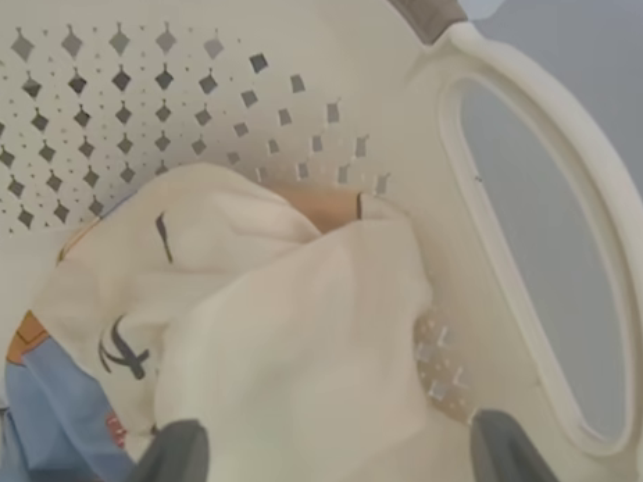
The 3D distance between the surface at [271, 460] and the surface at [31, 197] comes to one hundred forty-eight millimetres.
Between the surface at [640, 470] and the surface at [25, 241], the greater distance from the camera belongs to the surface at [25, 241].
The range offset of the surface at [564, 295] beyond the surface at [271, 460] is one hundred fifty-seven millimetres.
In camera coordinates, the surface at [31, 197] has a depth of two hundred fifty-four millimetres.
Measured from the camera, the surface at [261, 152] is two hundred twenty-six millimetres away.
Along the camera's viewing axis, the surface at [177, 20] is two hundred one millimetres out.
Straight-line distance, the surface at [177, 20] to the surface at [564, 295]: two hundred eleven millimetres.
